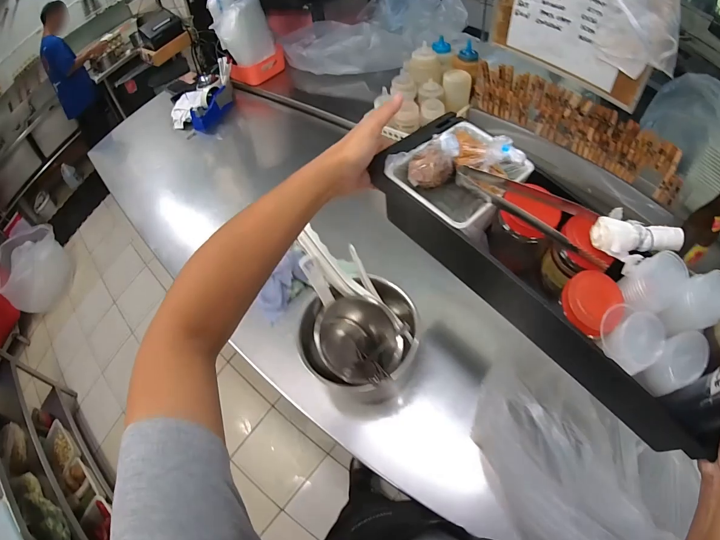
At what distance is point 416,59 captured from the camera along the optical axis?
72.2 centimetres

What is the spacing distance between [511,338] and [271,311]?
43.0cm

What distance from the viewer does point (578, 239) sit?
0.323 m

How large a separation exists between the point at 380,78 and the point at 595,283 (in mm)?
1149

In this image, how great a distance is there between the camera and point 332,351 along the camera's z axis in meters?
0.567

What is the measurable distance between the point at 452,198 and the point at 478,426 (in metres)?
0.348

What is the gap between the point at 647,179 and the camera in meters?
0.534

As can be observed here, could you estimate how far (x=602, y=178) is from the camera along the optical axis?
0.626m

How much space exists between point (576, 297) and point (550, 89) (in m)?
0.487

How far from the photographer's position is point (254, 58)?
1.101 meters

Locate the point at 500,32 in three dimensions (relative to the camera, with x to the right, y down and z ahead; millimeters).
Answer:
(248, -465, 573)

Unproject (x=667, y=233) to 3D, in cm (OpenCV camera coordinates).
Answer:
(32.4, -4.4, 29.5)

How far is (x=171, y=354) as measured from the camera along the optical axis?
0.738 ft

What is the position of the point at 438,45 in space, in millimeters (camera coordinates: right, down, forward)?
(160, -524, 733)

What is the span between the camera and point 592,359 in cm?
32.1

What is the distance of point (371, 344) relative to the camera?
570mm

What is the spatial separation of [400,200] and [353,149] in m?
0.100
